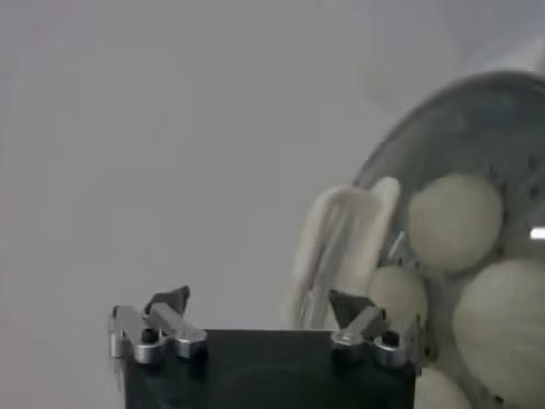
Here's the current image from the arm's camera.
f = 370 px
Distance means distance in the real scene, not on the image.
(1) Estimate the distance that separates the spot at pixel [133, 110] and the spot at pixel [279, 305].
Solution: About 15.2 inches
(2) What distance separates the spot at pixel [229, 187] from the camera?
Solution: About 22.9 inches
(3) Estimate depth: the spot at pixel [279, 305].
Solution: About 23.3 inches
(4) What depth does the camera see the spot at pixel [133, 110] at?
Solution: About 21.9 inches
